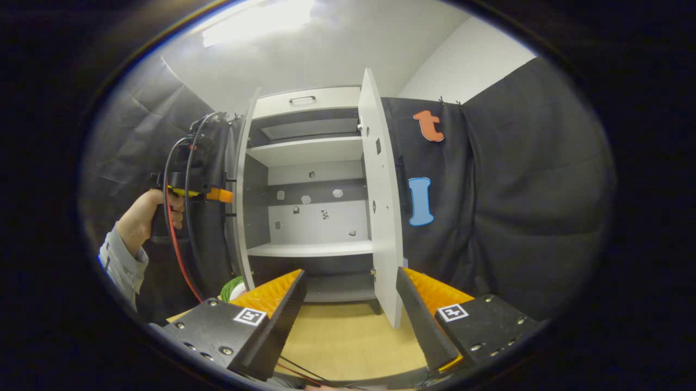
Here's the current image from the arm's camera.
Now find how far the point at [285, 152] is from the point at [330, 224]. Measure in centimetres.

40.3

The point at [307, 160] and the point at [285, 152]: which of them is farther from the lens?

point at [307, 160]

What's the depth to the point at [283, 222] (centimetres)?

76.3

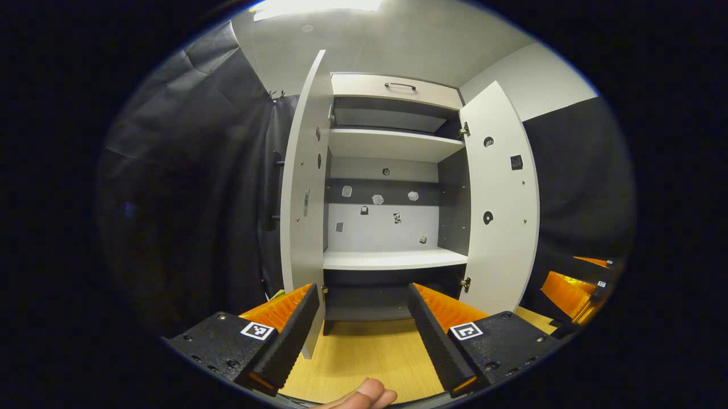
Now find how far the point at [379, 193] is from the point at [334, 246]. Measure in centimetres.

33.0

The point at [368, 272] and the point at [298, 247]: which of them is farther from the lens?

point at [368, 272]

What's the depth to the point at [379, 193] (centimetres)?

77.5

